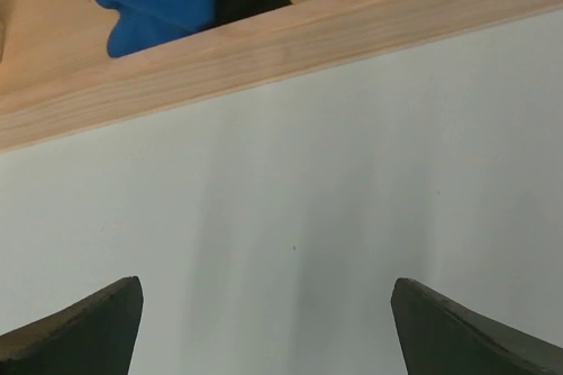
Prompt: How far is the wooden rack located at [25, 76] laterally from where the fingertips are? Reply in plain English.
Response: Looks like 9.1 in left.

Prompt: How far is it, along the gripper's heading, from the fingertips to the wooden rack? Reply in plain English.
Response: 11.7 in ahead.

